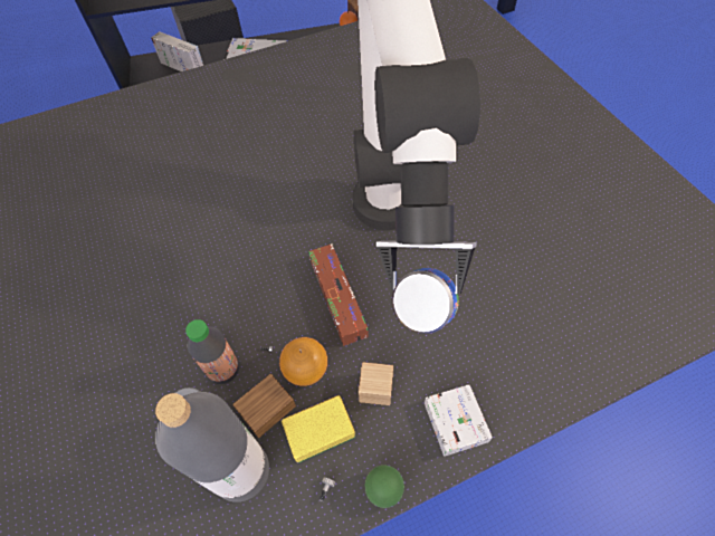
direct distance the box at (457, 420)–the surface at (382, 306) (inches): 10
the surface at (419, 47) → the surface at (528, 460) length (inches): 52
the block at (265, 405) z distance from camera (inches): 31
